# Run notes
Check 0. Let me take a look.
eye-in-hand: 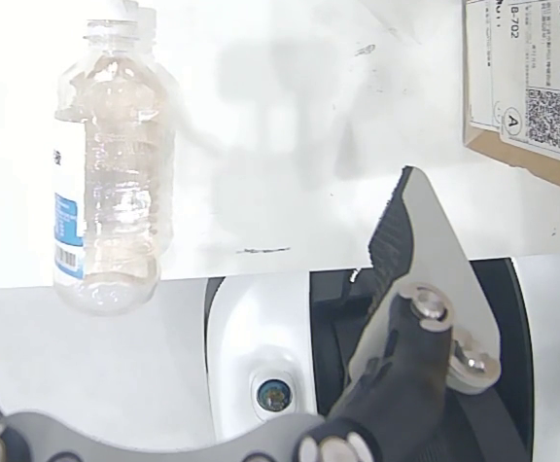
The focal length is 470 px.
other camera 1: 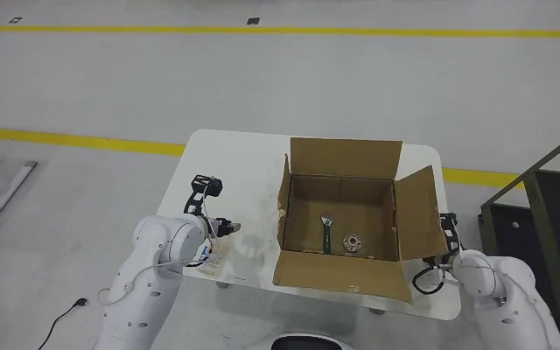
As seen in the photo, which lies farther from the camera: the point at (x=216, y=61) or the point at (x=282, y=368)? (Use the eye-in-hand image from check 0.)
The point at (x=282, y=368) is the farther one.
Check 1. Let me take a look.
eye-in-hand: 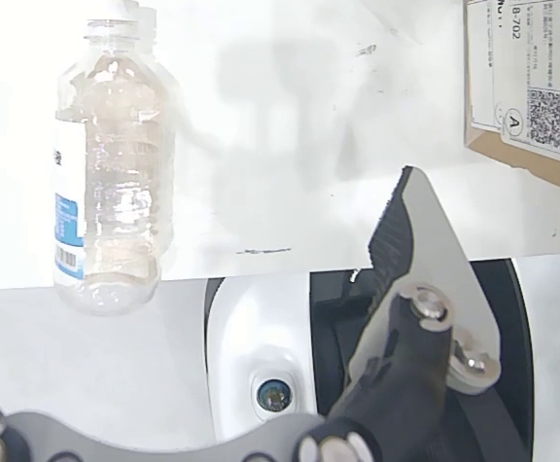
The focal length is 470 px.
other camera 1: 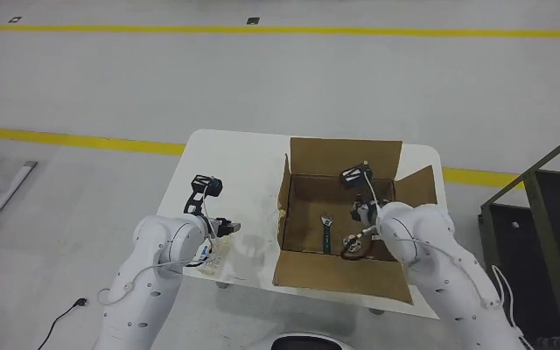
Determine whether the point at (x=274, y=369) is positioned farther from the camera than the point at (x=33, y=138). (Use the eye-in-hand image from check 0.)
yes
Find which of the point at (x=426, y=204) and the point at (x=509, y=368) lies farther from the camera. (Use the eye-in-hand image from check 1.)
That would be the point at (x=509, y=368).
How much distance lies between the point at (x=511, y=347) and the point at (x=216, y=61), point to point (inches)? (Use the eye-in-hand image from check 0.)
Just about 25.6 inches.
